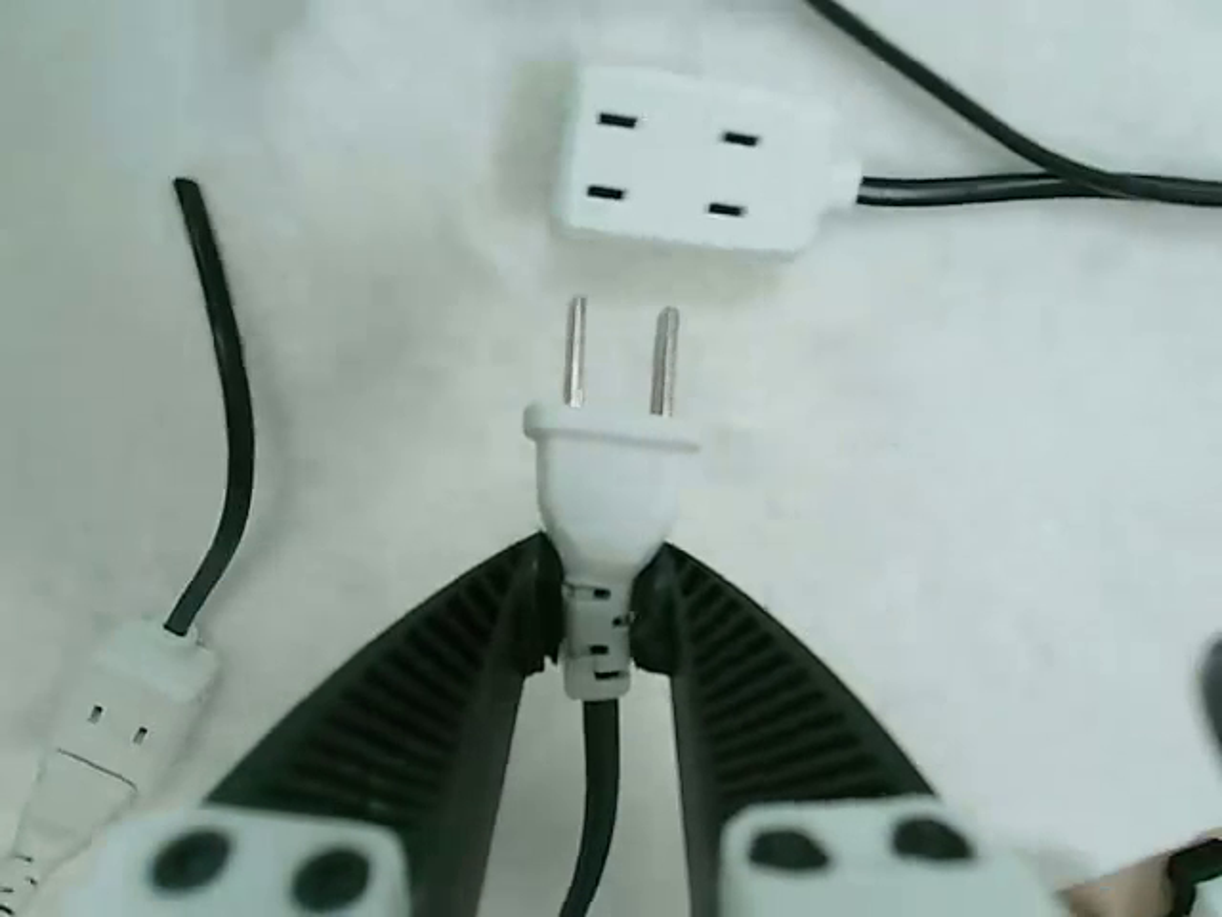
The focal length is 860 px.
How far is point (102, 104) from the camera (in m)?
0.171
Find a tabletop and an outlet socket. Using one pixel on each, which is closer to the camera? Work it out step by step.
Tabletop: pixel (993, 497), depth ≈ 19.7 cm
Outlet socket: pixel (688, 161), depth ≈ 15.0 cm
Compare the depths: 15.0 < 19.7
Closer: outlet socket
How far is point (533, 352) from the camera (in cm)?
18.8
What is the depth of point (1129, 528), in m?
0.199
